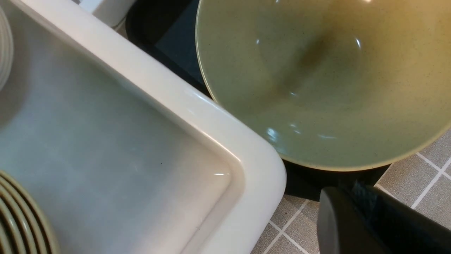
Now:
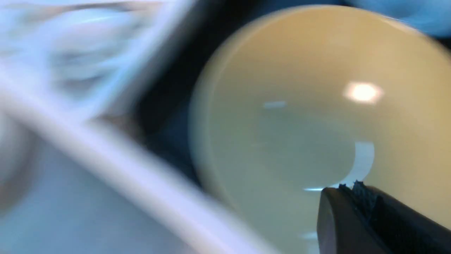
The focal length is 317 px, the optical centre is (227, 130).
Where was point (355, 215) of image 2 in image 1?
on the gripper
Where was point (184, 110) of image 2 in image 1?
[188, 20]
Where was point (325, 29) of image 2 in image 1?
out of view
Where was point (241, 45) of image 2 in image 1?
out of view
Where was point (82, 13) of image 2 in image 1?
out of view
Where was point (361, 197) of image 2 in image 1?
on the gripper
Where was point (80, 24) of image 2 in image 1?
out of view
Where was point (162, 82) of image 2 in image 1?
out of view
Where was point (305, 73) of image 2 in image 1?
out of view
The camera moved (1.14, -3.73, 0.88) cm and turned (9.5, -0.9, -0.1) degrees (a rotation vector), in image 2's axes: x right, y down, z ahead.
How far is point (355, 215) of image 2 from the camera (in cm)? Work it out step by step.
Match in image 1: it moves with the camera, so can't triangulate
Estimated depth ≈ 9.5 cm
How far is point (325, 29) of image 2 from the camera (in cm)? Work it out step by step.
Match in image 1: out of view, so can't triangulate
Estimated depth ≈ 27.7 cm
